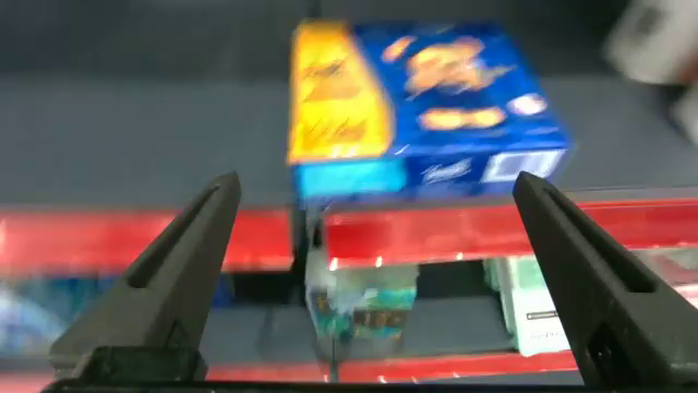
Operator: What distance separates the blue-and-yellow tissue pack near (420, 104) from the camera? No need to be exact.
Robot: Around 213mm
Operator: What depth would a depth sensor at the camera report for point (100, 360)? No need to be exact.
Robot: Around 61mm
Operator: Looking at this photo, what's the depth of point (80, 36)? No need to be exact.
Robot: Around 348mm
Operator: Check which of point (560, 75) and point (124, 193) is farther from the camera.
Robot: Point (560, 75)
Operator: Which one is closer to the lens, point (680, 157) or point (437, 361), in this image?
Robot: Point (680, 157)
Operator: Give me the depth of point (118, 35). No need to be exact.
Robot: Around 351mm
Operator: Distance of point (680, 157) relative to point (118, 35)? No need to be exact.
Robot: Around 491mm
